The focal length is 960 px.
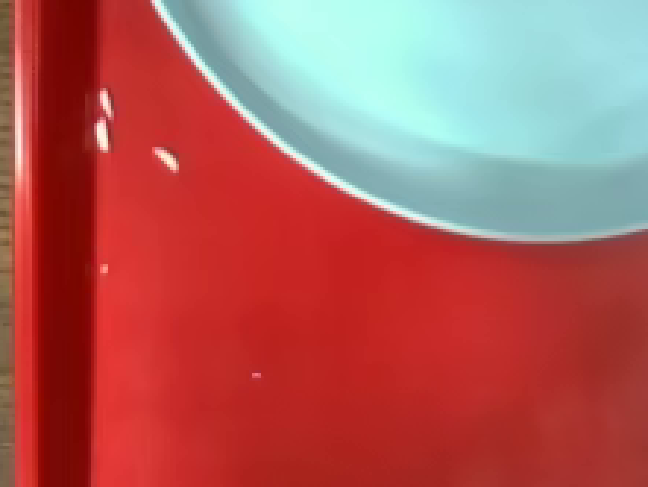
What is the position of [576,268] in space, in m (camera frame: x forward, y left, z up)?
(0.222, -0.057, -0.006)

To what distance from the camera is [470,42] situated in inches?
8.22

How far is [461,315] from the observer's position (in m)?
0.218

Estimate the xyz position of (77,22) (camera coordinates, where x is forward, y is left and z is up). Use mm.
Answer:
(192, 49, 43)

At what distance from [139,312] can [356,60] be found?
7.0 centimetres

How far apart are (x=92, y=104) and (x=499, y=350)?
4.16 inches

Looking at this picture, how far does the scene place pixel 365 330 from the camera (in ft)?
0.703

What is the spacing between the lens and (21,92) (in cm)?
18.2

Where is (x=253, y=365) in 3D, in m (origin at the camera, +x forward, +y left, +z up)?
(0.210, 0.016, -0.027)

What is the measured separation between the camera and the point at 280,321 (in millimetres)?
210

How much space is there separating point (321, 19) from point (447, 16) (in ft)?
0.088

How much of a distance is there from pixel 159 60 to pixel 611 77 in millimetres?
97

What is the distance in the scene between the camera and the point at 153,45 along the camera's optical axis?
0.650 feet

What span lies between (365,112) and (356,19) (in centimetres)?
1.9

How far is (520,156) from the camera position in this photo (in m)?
0.212

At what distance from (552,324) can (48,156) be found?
11.8 cm

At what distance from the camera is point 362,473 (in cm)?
21.8

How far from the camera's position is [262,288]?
20.9 centimetres
